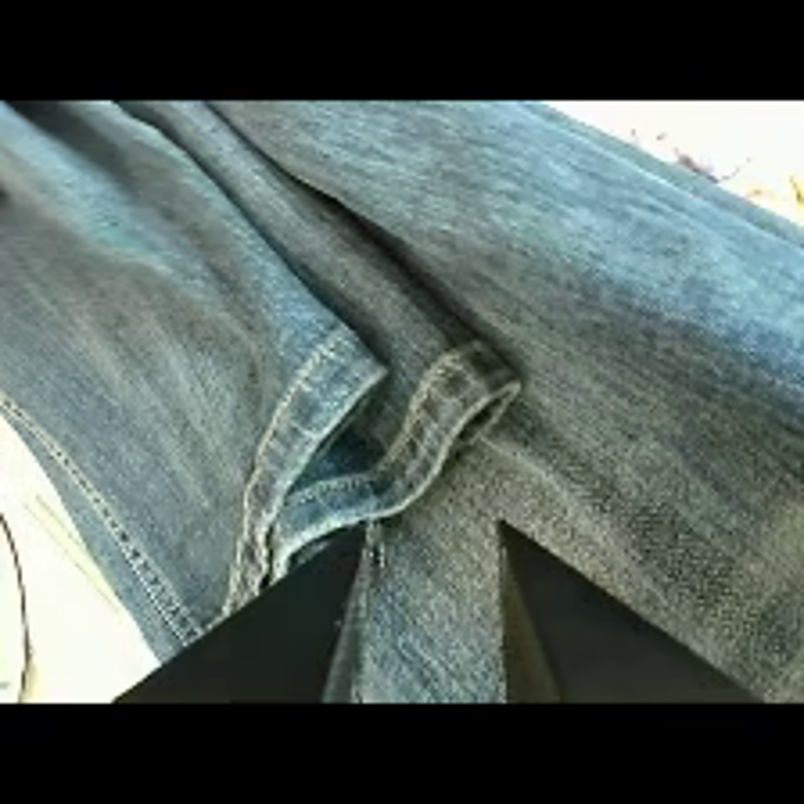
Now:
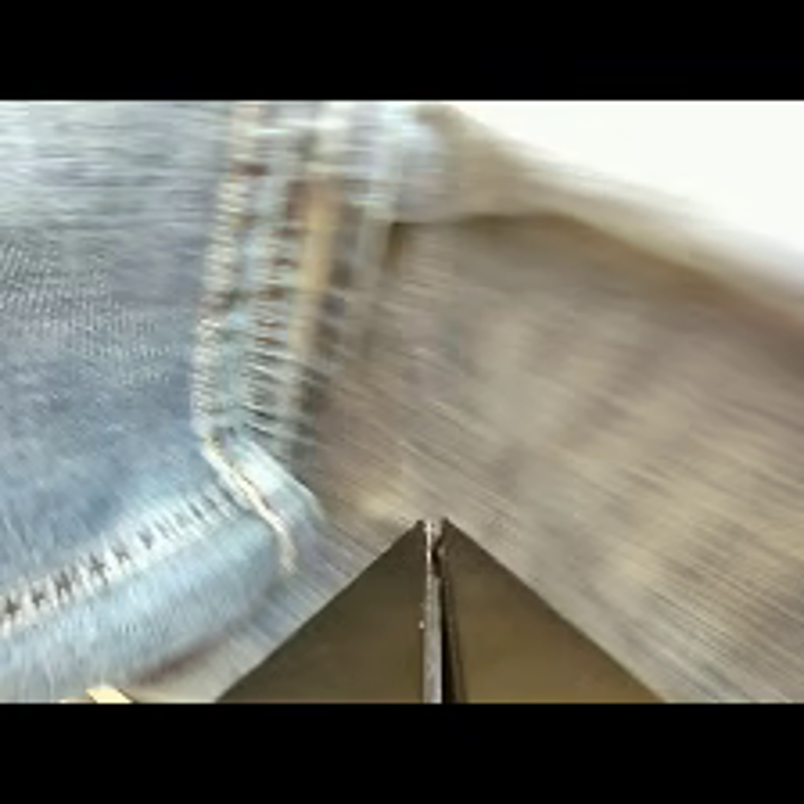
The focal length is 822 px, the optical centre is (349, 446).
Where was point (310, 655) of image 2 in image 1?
on the gripper
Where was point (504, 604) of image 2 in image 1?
on the gripper
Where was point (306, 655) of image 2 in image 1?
on the gripper
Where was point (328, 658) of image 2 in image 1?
on the gripper
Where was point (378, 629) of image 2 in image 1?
on the gripper
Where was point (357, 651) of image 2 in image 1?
on the gripper
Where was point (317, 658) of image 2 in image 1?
on the gripper
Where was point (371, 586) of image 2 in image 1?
on the gripper
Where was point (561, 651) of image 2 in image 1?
on the gripper
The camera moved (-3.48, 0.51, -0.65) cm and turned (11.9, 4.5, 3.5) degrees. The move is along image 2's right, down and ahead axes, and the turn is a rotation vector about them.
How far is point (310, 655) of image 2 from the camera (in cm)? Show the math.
In image 1: it moves with the camera, so can't triangulate
Estimated depth ≈ 11.0 cm
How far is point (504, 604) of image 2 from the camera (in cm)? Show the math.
In image 1: it moves with the camera, so can't triangulate
Estimated depth ≈ 12.5 cm
